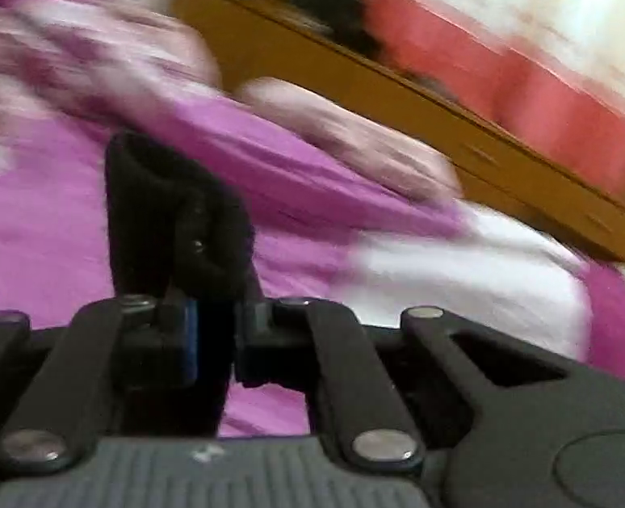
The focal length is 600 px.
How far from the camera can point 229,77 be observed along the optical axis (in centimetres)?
244.4

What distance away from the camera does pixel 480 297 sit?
0.725 meters

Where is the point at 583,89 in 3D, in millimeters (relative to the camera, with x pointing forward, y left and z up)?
(2620, -1324, 716)

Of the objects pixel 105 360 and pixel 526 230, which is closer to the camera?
pixel 105 360

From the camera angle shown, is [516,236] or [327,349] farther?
[516,236]

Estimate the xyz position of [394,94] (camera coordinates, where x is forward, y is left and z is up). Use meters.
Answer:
(2.437, -0.350, 0.647)

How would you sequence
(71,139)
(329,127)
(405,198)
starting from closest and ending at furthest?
1. (71,139)
2. (405,198)
3. (329,127)

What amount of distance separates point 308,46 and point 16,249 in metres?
2.176

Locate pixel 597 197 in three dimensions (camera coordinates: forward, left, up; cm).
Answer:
(244.2, -125.5, 19.1)

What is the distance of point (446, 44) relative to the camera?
270.0 cm

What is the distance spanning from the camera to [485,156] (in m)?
2.453

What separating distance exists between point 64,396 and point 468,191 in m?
2.520

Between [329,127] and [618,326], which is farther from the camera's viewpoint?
[329,127]

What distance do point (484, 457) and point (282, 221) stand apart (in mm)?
721

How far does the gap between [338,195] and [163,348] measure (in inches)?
27.13

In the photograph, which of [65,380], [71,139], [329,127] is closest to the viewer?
[65,380]

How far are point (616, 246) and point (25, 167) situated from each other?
2.509 metres

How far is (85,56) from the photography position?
769 millimetres

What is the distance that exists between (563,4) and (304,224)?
97.18 inches

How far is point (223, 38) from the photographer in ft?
7.982

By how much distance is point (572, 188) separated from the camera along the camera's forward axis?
244.7cm

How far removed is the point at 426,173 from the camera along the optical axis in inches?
34.85

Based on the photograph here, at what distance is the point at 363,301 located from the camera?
71.6 centimetres
